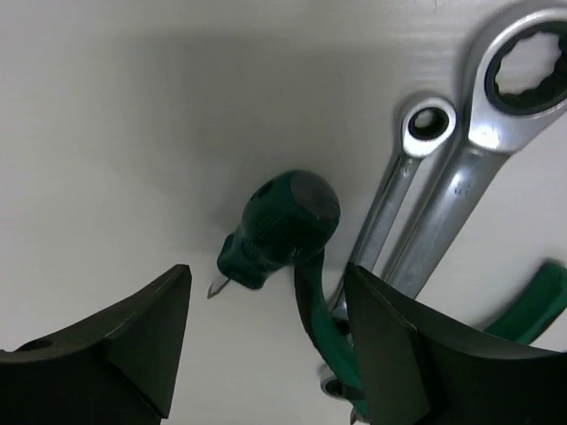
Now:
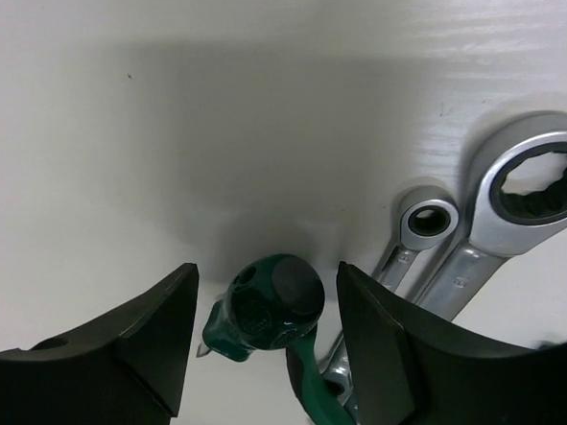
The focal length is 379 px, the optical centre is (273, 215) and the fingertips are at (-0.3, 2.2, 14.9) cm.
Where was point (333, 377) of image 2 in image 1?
[341, 313]
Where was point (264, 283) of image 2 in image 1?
[282, 194]
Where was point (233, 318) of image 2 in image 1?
[252, 232]
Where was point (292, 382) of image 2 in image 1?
[301, 313]
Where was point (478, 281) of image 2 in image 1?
[479, 187]
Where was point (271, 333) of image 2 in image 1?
[288, 247]
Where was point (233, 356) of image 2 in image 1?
[249, 283]
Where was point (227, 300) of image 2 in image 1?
[246, 217]
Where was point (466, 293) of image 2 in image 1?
[469, 201]
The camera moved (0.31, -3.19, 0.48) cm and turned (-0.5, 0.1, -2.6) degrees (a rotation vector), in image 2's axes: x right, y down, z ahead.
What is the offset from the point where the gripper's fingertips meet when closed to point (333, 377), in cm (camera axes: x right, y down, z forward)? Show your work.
Match in image 1: (341, 313)
Lens distortion: small
Corrected for the turn = (341, 313) rotated by (0.5, -0.1, 2.6) degrees = (336, 312)
Disparity in y = 312 - 377 = -65 px
Pixels from centre = 312 - 215 = 97 px
Depth = (focal length * move down - pixels from centre * move ahead) / disparity = (379 * (-3.19) - 97 * 0.48) / (-65) = (-1209.01 - 46.56) / (-65) = -1255.57 / (-65) = 19.3 cm
Right of the camera = (x - centre x) * depth / focal length = (333 - 273) * 19.3 / 379 = 3.1 cm
Down from the camera = (y - centre y) * depth / focal length = (377 - 215) * 19.3 / 379 = 8.2 cm
Offset = (right, down, depth) - fingertips = (3.1, 8.2, 19.3) - (-0.3, 2.2, 14.9) = (3.4, 6.0, 4.4) cm
Between the fingers? no
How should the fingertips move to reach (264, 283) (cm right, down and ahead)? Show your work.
Match in image 1: (282, 194)
Lens distortion: small
Corrected for the turn = (282, 194) rotated by (0.5, -0.1, 2.6) degrees = (282, 191)
Disparity in y = 191 - 283 = -92 px
Pixels from centre = 191 - 215 = -24 px
Depth = (focal length * move down - pixels from centre * move ahead) / disparity = (379 * (-3.19) - (-24) * 0.48) / (-92) = (-1209.01 - (-11.52)) / (-92) = -1197.49 / (-92) = 13.0 cm
Right of the camera = (x - centre x) * depth / focal length = (264 - 273) * 13.0 / 379 = -0.3 cm
Down from the camera = (y - centre y) * depth / focal length = (283 - 215) * 13.0 / 379 = 2.3 cm
Offset = (right, down, depth) - fingertips = (-0.3, 2.3, 13.0) - (-0.3, 2.2, 14.9) = (0.0, 0.1, -1.9) cm
Between the fingers? maybe
